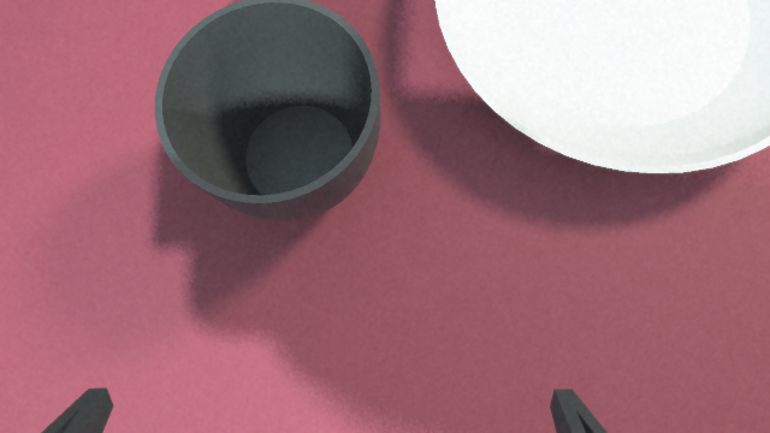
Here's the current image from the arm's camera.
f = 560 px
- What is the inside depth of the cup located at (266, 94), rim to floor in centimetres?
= 5
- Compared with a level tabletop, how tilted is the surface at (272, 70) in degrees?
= 75
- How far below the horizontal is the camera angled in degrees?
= 75
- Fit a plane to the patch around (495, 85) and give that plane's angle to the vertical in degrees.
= 53
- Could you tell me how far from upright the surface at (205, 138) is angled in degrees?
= 13
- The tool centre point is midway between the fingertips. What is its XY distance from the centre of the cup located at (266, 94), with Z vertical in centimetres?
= 9
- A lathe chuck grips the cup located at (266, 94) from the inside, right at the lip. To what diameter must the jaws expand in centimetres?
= 6
